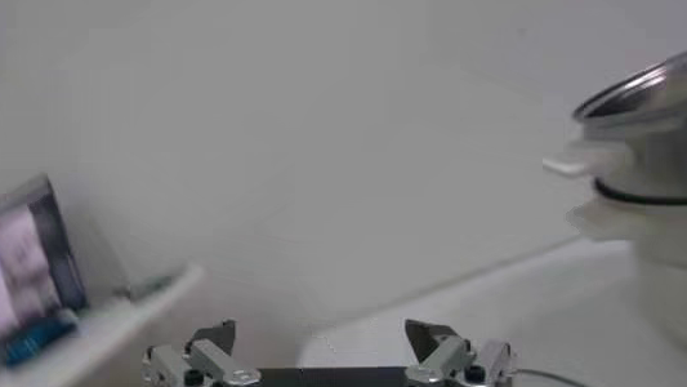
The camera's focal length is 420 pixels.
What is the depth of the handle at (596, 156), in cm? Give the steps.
Physical span ≈ 7.2 cm
Opposite edges: (542, 162), (632, 153)
Apparent span = sqrt((632 - 542)^2 + (162 - 153)^2) = 90 px
Depth = focal length * physical span / apparent span = 420 * 7.2 / 90 = 33.6 cm
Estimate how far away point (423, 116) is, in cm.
65.7
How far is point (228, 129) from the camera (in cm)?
72.1
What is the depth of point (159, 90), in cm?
72.7
